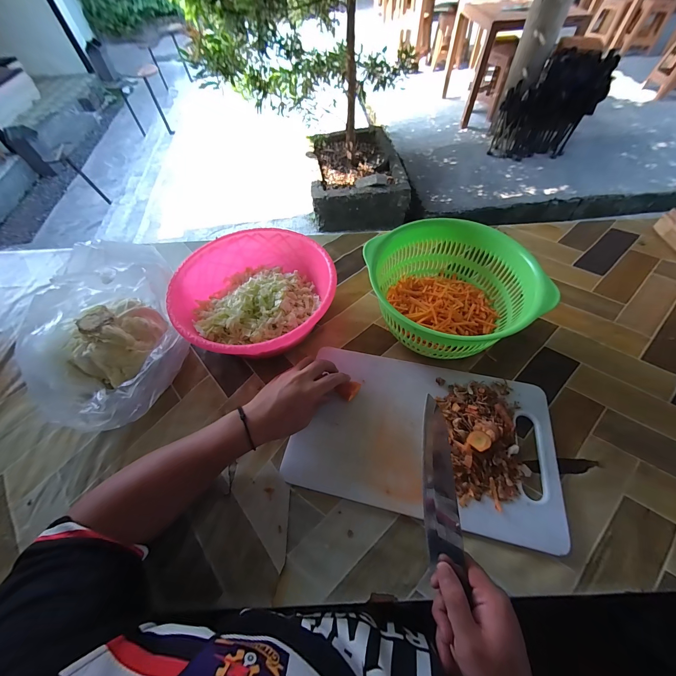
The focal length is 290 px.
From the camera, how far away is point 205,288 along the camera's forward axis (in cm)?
50.1

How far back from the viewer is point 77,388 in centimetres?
39.9

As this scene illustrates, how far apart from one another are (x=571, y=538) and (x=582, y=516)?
0.03 meters

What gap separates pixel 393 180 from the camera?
2.00 metres

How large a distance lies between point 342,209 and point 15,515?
2058mm

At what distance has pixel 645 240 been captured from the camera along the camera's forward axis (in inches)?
22.89

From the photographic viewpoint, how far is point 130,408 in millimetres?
363

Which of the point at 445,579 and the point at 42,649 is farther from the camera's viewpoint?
the point at 445,579

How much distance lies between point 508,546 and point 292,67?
8.123ft

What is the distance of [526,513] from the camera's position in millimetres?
329

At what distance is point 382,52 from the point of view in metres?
2.08

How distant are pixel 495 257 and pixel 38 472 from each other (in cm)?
68.7

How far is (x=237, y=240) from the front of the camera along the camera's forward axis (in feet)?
1.66

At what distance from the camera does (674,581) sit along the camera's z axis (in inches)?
11.73

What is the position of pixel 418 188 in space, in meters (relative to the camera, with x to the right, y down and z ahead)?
(0.624, -1.166, 2.275)

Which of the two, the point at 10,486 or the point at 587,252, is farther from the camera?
the point at 587,252

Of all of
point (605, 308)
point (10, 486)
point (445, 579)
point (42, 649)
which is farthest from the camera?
point (605, 308)

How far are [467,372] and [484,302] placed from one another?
4.46 inches

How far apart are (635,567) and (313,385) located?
392 mm

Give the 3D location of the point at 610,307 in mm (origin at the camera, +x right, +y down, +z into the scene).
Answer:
(467, -52, 501)

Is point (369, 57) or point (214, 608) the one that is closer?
point (214, 608)

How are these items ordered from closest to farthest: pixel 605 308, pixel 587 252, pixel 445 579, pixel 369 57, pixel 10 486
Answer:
pixel 445 579, pixel 10 486, pixel 605 308, pixel 587 252, pixel 369 57

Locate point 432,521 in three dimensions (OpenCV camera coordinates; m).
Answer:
(0.093, 0.182, 0.289)
